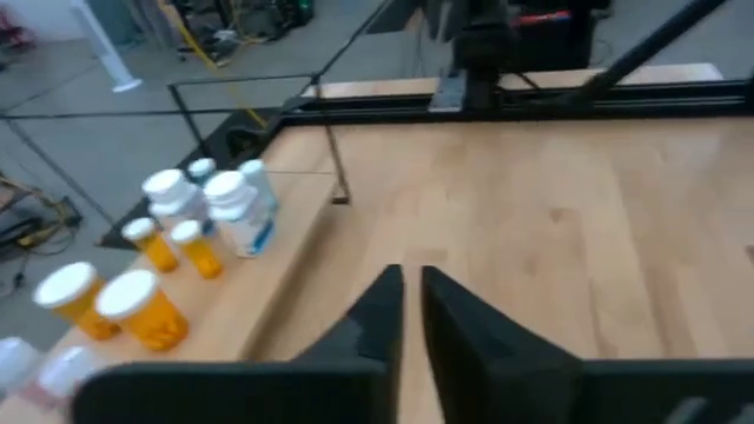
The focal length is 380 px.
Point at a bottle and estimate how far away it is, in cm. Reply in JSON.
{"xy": [242, 216], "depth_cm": 36.9}
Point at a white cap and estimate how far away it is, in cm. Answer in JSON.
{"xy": [66, 283], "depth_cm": 32.2}
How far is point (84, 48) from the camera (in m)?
4.83
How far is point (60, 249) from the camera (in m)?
2.01
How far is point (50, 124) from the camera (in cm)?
341.5
